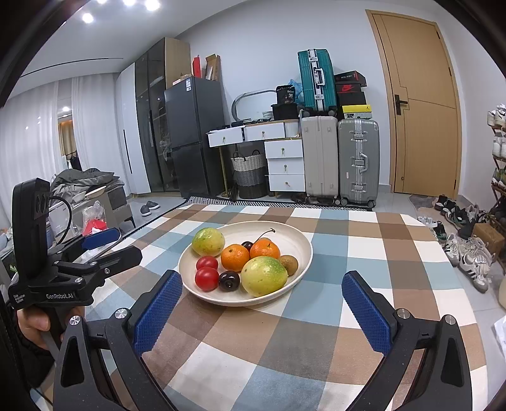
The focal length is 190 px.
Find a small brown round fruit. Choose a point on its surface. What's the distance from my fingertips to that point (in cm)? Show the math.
Where the fingertips would meet: at (263, 272), depth ≈ 12.9 cm
Small brown round fruit: at (288, 261), depth ≈ 24.6 cm
Ahead = object depth - fingertip depth = 24.6 - 12.9 = 11.7 cm
Right of the fingertips ≈ 3.4 cm
Down from the fingertips ≈ 1.9 cm
Total distance = √(ahead² + right² + down²) = √(11.7² + 3.4² + 1.9²) = 12.3 cm
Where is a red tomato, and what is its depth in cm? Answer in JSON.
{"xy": [206, 277], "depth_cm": 23.1}
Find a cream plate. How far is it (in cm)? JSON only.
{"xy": [290, 240], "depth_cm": 32.2}
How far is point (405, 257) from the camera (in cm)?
24.3
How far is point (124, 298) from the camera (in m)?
0.229
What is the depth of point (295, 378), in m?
0.125
